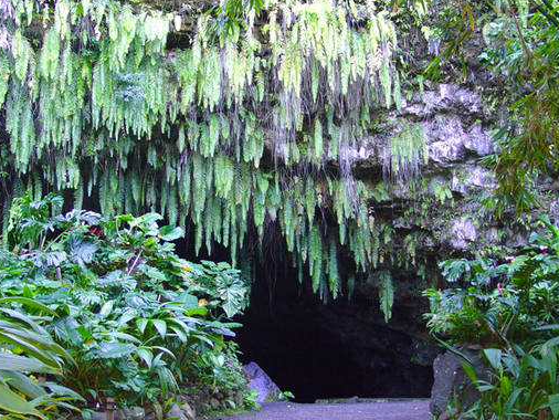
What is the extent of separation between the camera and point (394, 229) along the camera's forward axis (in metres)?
7.40

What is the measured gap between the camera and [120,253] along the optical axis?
4.35 metres

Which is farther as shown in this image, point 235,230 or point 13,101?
point 235,230

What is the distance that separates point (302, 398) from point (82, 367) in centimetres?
1006

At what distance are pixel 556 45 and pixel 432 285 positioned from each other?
572cm

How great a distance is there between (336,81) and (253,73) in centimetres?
104

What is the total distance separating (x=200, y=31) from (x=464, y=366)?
4610 mm

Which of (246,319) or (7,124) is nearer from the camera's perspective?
(7,124)

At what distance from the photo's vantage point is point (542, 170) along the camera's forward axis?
2775 mm

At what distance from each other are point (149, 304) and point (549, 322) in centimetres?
277

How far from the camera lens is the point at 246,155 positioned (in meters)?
6.49

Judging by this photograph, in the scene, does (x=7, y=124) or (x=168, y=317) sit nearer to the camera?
(x=168, y=317)

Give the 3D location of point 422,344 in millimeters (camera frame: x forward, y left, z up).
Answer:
(10003, -2753, -2595)

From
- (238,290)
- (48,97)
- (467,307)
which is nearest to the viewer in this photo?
(467,307)

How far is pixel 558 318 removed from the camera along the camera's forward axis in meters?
3.26

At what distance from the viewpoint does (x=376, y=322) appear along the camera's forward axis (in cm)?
1006

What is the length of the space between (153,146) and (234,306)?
269 centimetres

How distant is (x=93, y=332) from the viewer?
3.07 meters

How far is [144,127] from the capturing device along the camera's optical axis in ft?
19.9

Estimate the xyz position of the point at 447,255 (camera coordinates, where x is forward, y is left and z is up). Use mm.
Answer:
(7363, -2367, -650)

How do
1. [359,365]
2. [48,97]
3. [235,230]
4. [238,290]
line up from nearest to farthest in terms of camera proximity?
1. [238,290]
2. [48,97]
3. [235,230]
4. [359,365]

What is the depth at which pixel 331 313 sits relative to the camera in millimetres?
10525

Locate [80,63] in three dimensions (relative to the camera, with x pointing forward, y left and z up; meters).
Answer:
(5.98, 2.35, 1.72)
